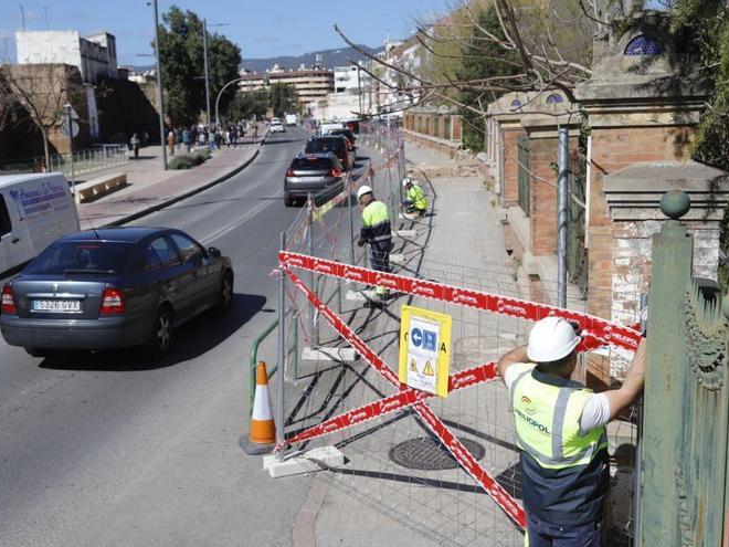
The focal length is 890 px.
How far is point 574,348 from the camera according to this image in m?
4.19

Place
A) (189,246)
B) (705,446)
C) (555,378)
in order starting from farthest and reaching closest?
1. (189,246)
2. (555,378)
3. (705,446)

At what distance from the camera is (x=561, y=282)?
6.71 m

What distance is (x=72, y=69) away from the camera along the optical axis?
47595 millimetres

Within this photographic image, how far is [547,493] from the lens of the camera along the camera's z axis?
13.9 feet

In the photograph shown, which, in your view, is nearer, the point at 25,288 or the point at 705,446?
the point at 705,446

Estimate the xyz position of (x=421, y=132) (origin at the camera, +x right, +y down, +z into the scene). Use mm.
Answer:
(3770, -9392, 59271)

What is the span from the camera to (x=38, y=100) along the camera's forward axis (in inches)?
1598

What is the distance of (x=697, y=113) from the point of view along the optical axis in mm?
6346

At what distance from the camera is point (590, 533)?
13.9ft

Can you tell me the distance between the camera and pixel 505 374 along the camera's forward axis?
15.0 ft

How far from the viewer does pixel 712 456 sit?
277cm

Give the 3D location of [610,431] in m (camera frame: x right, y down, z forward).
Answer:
(1.77, 1.14, 6.47)

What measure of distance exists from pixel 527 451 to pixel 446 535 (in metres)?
1.82

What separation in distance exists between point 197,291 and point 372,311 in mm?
2455

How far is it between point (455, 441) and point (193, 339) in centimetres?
640

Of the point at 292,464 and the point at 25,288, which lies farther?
the point at 25,288

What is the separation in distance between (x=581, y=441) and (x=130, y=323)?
6723 millimetres

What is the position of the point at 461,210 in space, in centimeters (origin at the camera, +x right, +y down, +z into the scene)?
(258, -169, 2392)

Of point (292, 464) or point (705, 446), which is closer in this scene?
point (705, 446)

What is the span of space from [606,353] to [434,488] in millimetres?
1650

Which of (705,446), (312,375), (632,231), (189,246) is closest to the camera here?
(705,446)

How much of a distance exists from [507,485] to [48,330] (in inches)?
222
